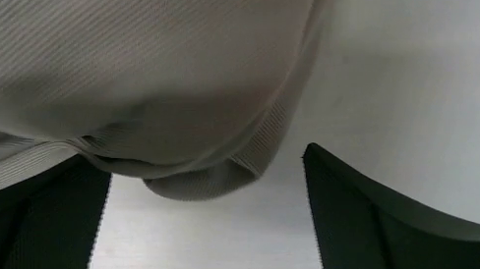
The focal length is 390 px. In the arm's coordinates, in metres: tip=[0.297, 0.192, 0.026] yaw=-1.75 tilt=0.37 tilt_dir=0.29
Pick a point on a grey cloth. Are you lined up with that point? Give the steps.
Grey cloth: at (121, 17)
Where the gripper would land: (215, 128)
Error right in the image ≈ -0.016 m
Error up in the image ≈ 0.061 m
Image right, in the arm's axes = (cos(yaw), sin(yaw)) = (cos(-1.75), sin(-1.75)) = (-0.178, -0.984)
Image up, in the arm's axes = (-sin(yaw), cos(yaw)) = (0.984, -0.178)
Move = error right × image right + error up × image up = -0.016 × (-0.178, -0.984) + 0.061 × (0.984, -0.178) = (0.063, 0.005) m
Target = tip + move = (0.297, 0.192) + (0.063, 0.005) = (0.360, 0.197) m
Distance to move = √(0.063² + 0.005²) = 0.063 m
Lined up (within 0.02 m)? 0.063 ≥ 0.02, so no
